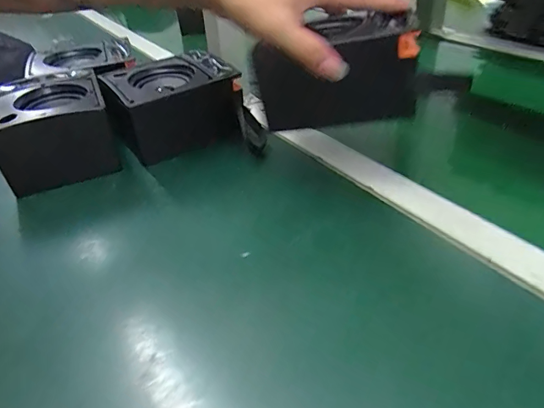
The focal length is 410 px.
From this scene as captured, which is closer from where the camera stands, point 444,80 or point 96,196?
point 444,80

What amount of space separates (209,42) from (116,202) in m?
0.257

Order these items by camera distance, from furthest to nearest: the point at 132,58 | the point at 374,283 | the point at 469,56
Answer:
the point at 469,56
the point at 132,58
the point at 374,283

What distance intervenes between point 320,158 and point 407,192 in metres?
0.103

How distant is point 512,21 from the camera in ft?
2.449

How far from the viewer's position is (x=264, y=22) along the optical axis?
335 mm

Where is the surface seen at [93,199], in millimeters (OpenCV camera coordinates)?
(-201, -5, 456)

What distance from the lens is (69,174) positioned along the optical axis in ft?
1.474

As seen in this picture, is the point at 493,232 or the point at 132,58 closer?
the point at 493,232

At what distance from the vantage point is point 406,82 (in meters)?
0.356

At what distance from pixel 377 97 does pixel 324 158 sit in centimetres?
9.3

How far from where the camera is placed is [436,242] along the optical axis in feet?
1.209

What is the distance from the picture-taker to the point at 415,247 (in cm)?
38.7

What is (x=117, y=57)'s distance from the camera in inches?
21.44

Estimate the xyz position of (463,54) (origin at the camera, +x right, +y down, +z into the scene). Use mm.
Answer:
(339, -265, 745)

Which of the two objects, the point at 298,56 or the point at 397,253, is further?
the point at 397,253

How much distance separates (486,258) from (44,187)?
0.434 m

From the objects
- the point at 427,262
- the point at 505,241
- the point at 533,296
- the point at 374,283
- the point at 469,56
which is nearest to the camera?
the point at 533,296

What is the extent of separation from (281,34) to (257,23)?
0.026m

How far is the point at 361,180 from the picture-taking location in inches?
16.87

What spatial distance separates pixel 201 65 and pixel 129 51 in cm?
13.6

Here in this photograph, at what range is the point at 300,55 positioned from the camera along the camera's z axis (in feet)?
1.106

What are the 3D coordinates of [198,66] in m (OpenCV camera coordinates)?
(-0.087, -0.163, 0.485)
